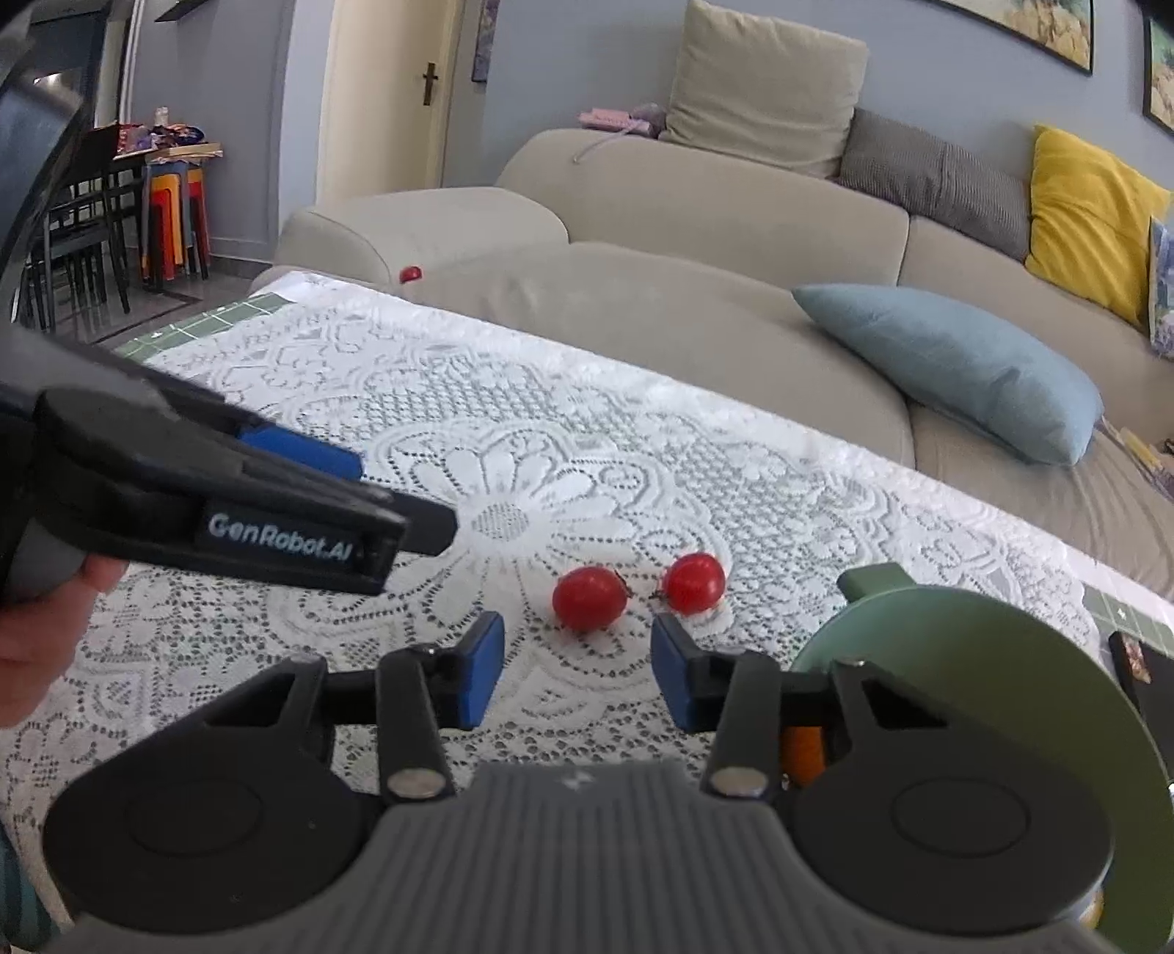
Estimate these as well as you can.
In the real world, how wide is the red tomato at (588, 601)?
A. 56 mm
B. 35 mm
B
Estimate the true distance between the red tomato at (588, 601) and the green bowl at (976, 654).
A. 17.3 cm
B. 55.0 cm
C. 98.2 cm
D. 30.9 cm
A
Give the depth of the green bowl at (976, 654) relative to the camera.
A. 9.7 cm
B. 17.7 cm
B
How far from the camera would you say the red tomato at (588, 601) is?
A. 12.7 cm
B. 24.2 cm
B
